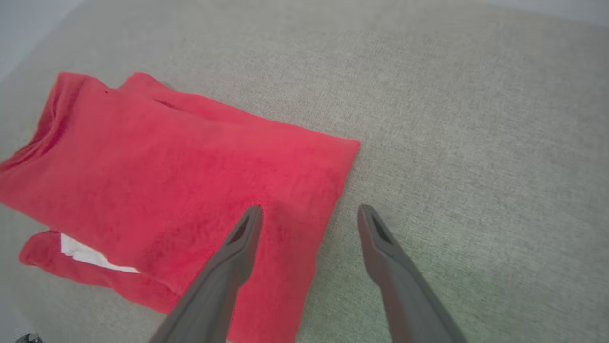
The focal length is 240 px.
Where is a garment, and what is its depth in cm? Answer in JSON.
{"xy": [140, 172], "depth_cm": 13.9}
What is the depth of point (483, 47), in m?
0.21
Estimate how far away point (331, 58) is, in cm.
22.8
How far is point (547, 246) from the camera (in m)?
0.13
